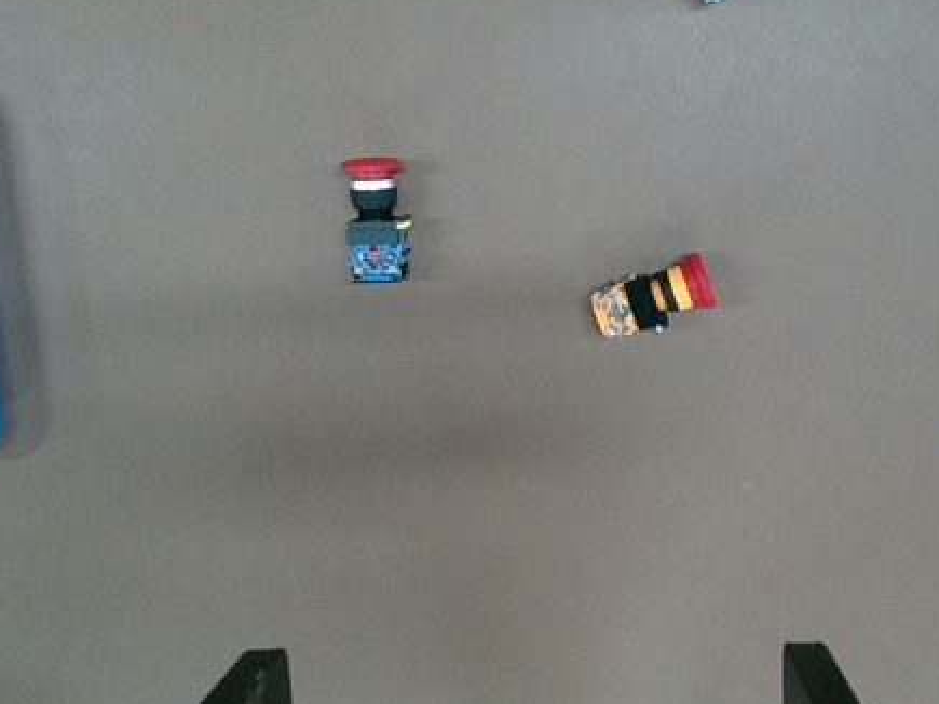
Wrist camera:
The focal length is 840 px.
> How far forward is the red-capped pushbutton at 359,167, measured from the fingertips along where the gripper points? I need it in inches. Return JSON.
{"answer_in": 15}
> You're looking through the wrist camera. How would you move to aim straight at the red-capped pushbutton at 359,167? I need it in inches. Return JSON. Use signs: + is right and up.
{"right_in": -5, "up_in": 5}
